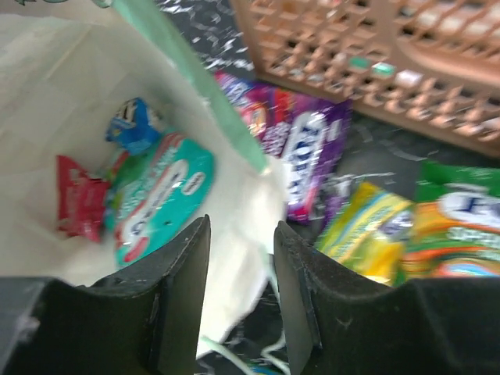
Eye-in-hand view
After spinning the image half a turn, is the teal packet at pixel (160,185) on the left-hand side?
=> no
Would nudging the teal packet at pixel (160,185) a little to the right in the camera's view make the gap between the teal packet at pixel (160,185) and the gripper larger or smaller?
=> smaller
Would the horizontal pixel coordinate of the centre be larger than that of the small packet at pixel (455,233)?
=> no
